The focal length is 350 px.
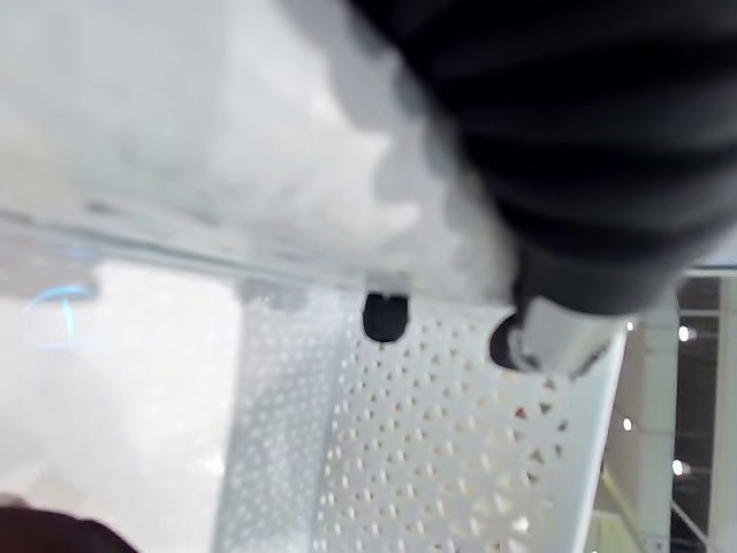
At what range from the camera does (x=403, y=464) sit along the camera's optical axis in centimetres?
19.5

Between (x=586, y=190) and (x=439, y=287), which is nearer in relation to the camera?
(x=586, y=190)

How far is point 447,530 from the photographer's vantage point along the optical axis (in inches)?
6.81

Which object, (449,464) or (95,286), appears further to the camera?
(449,464)

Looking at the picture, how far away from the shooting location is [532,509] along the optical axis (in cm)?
14.9

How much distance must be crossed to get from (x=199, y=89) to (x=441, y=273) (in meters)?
0.048

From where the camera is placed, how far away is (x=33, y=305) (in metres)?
0.119

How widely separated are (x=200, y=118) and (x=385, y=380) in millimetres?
191

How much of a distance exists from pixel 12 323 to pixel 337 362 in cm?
15.8

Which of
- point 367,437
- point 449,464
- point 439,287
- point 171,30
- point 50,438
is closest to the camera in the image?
point 171,30

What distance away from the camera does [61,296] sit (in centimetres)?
12.4

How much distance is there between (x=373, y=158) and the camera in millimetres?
45

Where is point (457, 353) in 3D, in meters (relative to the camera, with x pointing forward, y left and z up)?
(0.183, -0.043, -0.037)

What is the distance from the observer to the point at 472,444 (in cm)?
17.1

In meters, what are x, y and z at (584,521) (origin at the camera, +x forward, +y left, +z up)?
(0.140, -0.085, -0.097)

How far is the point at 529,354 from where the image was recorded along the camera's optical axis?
0.072m

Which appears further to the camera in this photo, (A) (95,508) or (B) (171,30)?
(A) (95,508)

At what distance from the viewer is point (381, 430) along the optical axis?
0.208 metres

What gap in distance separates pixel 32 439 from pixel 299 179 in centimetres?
15.3

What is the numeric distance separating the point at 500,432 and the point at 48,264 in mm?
194

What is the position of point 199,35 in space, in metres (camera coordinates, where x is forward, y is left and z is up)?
(0.034, 0.018, 0.025)

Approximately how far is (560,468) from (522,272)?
0.124m

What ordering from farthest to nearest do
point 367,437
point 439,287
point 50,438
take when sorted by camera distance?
point 367,437
point 50,438
point 439,287
